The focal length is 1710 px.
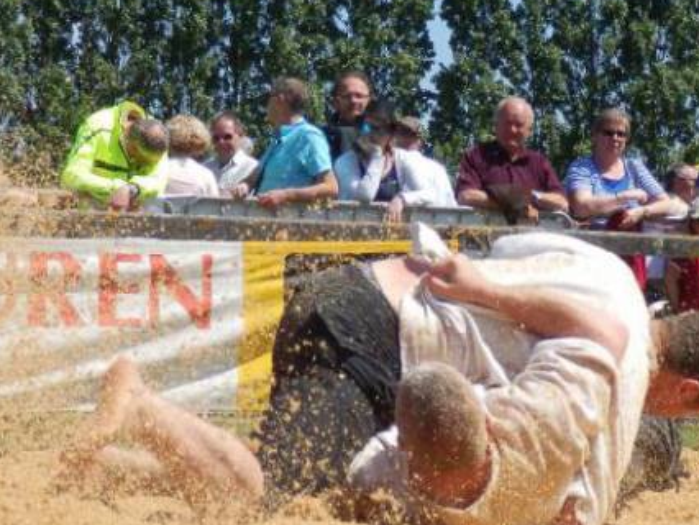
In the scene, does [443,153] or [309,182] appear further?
[443,153]

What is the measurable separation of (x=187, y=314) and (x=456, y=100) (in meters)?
28.9

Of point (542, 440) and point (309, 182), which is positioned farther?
point (309, 182)

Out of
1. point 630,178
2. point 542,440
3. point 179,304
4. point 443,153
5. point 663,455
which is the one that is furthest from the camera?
point 443,153

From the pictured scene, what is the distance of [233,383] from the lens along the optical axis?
353 inches

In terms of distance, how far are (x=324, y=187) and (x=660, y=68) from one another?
29.3m

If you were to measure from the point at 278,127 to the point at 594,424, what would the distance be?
250 inches

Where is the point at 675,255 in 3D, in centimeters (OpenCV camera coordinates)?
(174, -4, 921)

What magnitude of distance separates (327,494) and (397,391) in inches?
24.6

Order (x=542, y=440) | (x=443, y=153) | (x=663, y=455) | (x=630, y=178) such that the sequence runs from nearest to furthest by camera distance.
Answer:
(x=542, y=440) → (x=663, y=455) → (x=630, y=178) → (x=443, y=153)

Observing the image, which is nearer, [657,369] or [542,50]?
[657,369]

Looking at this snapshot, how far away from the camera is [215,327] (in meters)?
8.95

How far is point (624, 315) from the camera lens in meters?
4.88

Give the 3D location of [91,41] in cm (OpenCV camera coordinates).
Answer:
(-546, -465, 3585)

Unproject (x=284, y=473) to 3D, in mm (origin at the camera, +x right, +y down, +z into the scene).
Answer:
(-188, 608, 5014)

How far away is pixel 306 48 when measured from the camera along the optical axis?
3653cm

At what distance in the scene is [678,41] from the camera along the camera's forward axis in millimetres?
38769

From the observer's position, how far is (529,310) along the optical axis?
4846 mm

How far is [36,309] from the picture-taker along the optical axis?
855 centimetres

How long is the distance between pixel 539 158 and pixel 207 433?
18.9 ft

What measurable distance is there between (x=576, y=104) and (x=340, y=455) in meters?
34.1

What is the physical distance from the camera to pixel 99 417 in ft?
17.0

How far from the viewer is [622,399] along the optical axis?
484 centimetres
